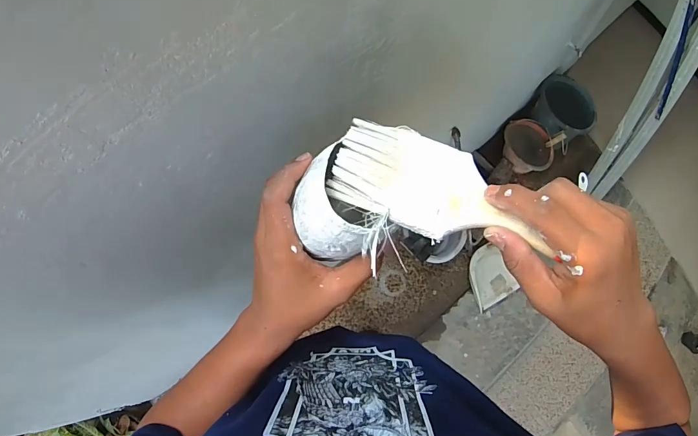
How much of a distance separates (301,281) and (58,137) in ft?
0.701

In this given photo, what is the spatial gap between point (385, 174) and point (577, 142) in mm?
2121

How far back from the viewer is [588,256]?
20.1cm

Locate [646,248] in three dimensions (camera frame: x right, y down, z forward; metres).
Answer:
(1.690, 0.209, 1.774)

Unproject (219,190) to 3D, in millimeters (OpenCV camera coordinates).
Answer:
(-142, -29, 421)

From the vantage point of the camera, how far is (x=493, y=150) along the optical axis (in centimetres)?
173.2

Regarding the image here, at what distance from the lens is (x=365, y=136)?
10.68 inches

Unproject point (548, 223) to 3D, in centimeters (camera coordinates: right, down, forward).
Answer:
(11.6, 0.5, 21.1)

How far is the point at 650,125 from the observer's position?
42.35 inches

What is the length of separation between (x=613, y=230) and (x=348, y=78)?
30.0 cm

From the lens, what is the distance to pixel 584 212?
20.9 cm

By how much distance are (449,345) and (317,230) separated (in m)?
1.436

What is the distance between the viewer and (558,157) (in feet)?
5.552

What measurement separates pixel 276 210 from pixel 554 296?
8.39 inches

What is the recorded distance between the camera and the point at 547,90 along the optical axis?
163.4cm

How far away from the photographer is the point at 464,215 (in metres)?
0.256

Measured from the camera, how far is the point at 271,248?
0.315m

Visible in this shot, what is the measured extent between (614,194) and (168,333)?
6.908ft
